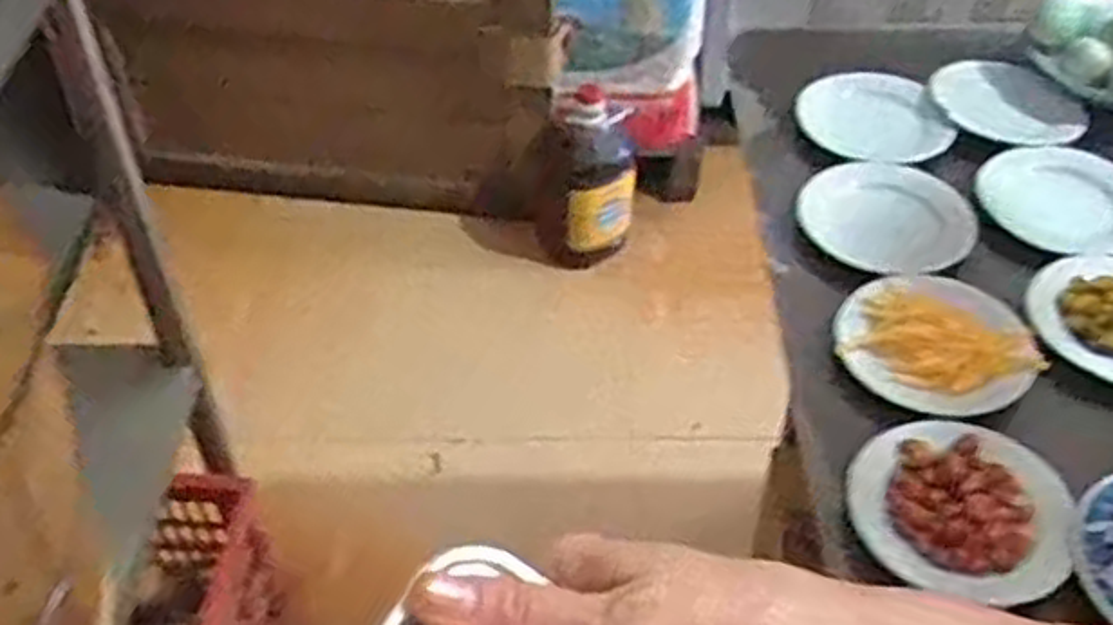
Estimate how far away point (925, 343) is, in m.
0.76
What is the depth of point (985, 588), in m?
0.65
